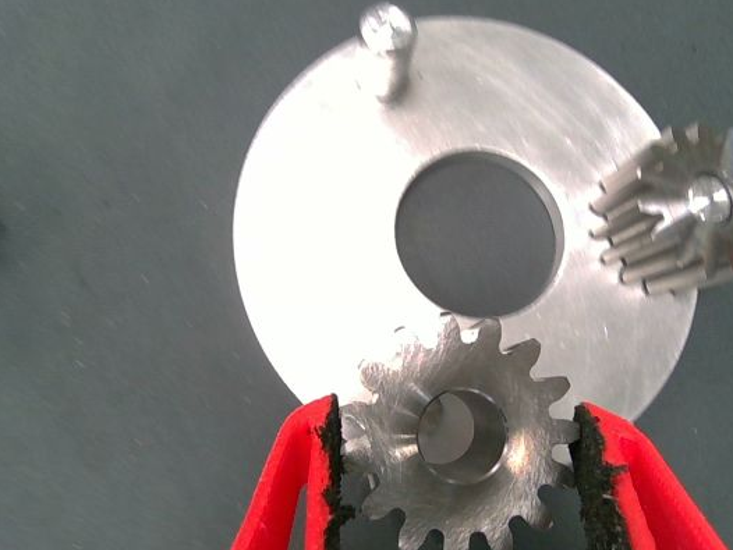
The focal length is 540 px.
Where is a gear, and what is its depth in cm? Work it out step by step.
Position in the image: (466, 495)
Edge pixels: (348, 459), (569, 420)
Size in pixels = sqrt((569 - 348)^2 + (459 - 420)^2) = 224 px
Real size ≈ 3.8 cm
Depth = focal length * real size / size in pixels = 540 * 3.8 / 224 = 9.2 cm
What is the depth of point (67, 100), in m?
0.15
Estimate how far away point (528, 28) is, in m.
0.17
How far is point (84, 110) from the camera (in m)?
0.15
